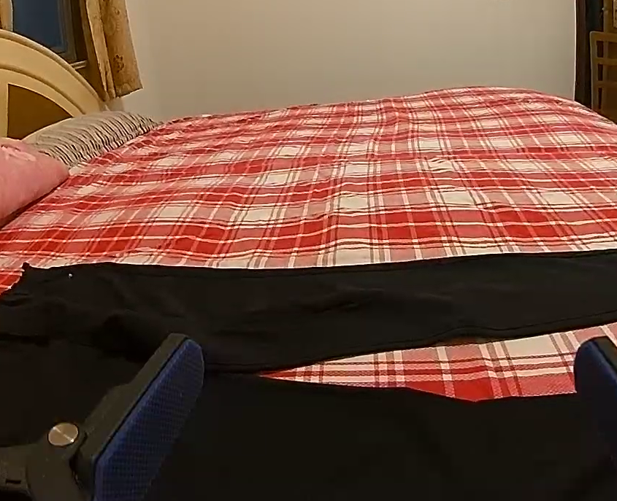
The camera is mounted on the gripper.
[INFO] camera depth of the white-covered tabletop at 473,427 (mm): not in frame
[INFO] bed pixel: 455,173
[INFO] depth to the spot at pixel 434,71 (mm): 2178
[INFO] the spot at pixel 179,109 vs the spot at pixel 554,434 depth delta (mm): 2128
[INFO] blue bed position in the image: not in frame
